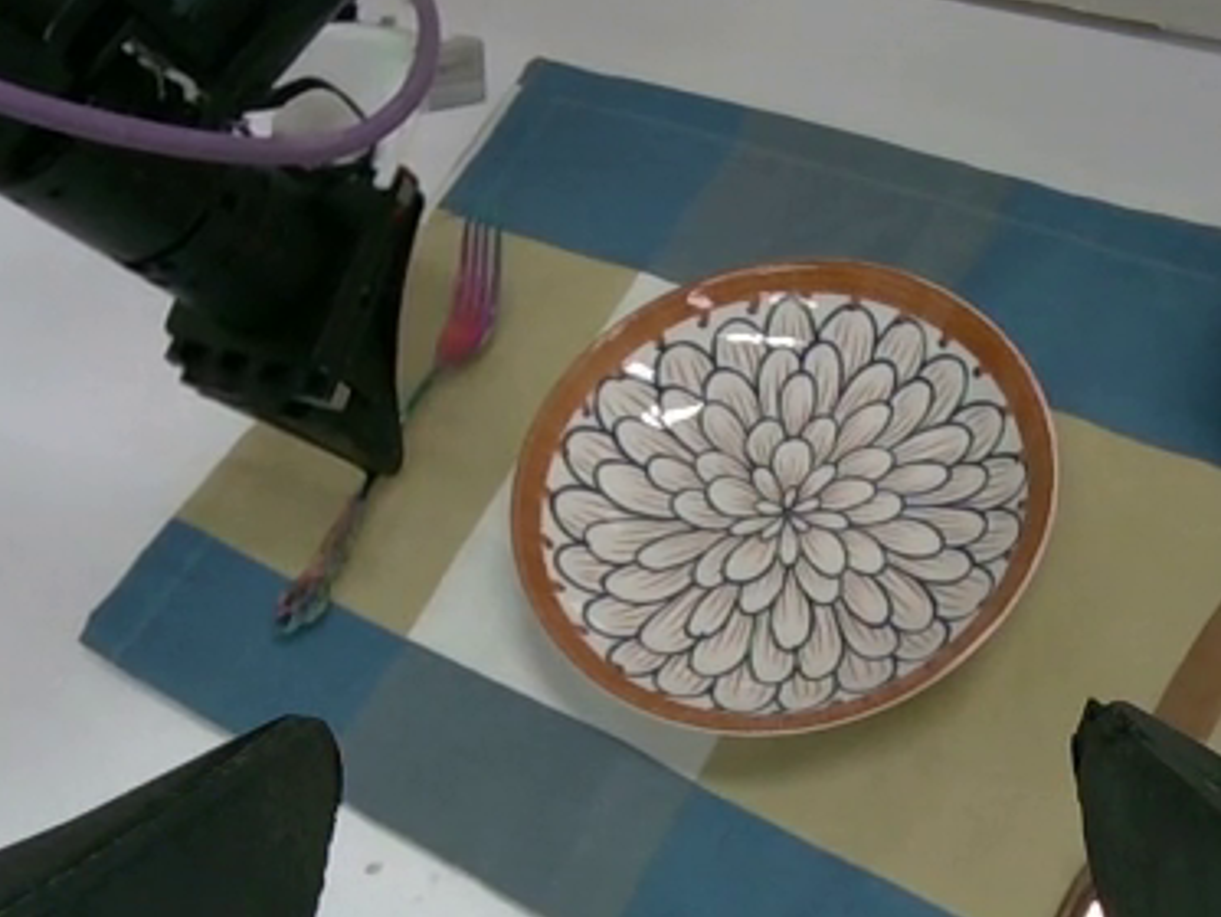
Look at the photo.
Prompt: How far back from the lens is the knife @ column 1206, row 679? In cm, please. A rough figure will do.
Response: 44 centimeters.

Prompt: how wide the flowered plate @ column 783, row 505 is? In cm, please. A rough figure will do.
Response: 20 centimeters.

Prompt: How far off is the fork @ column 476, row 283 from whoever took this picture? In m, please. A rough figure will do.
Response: 0.60 meters.

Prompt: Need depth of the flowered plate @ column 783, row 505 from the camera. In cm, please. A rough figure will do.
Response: 50 centimeters.

